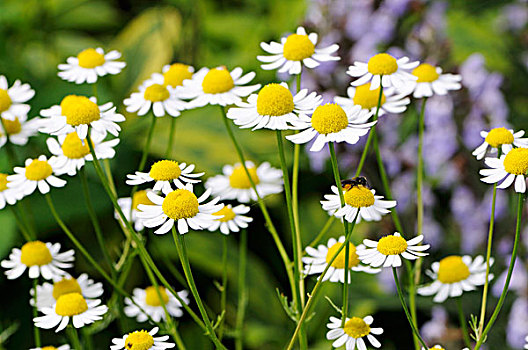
est. length of the chamomile flower at <273, 108>: 2.2 cm
depth reading for the yellow flower center at <274, 100>: 23.9 cm
3D distance between the chamomile flower at <273, 108> and the yellow flower center at <274, 100>: 0.2 cm
the yellow disc floret at <79, 110> depth estimate: 24.5 cm
